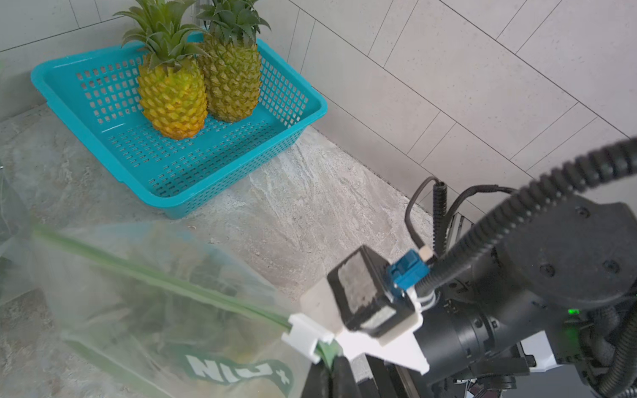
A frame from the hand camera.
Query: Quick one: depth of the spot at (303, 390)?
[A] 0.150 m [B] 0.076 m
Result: B
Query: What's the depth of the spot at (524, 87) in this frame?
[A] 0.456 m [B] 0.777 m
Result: A
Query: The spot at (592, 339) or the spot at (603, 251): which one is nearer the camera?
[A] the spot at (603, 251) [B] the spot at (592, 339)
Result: A
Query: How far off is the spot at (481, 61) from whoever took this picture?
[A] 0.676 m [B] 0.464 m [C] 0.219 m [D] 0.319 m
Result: B
